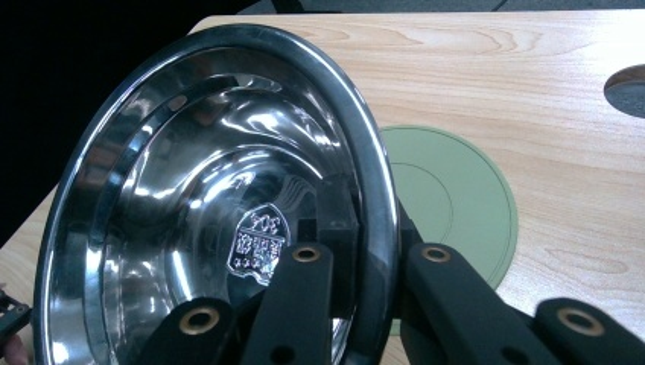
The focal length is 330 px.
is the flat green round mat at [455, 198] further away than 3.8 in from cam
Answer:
Yes.
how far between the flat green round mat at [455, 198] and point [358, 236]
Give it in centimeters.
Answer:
16.9 cm.
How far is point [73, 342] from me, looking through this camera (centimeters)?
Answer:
13.9 cm.
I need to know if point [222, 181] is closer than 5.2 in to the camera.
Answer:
No.
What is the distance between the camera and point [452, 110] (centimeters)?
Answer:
26.9 cm.
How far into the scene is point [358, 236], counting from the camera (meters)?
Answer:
0.079 m.
